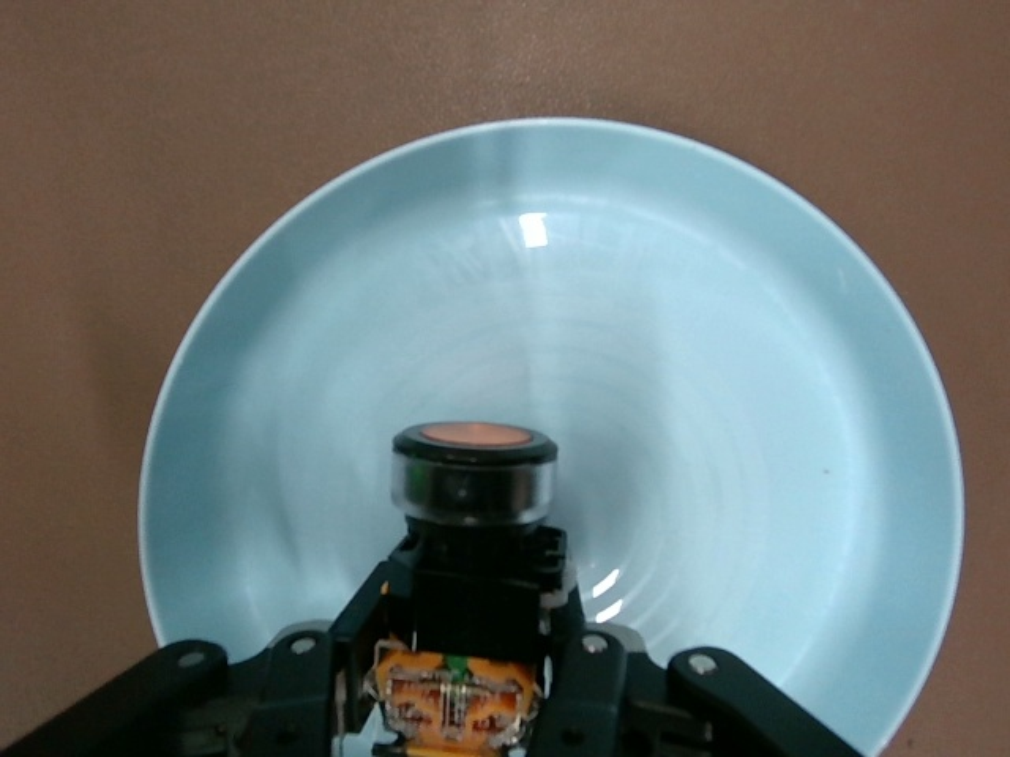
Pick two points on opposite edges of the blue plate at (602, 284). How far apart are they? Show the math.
True span ≈ 17.4 cm
Opposite edges: (178, 352), (958, 471)
Span in pixels = √((958 - 178)² + (471 - 352)²) = 789 px
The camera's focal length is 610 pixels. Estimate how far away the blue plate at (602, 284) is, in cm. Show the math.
Depth = focal length · true span / span in pixels = 610 · 17.4 / 789 = 13.5 cm
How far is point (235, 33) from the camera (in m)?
0.143
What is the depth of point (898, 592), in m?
0.147
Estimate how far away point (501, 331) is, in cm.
15.0
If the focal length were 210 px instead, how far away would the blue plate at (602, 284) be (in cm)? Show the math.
Depth = focal length · true span / span in pixels = 210 · 17.4 / 789 = 4.6 cm
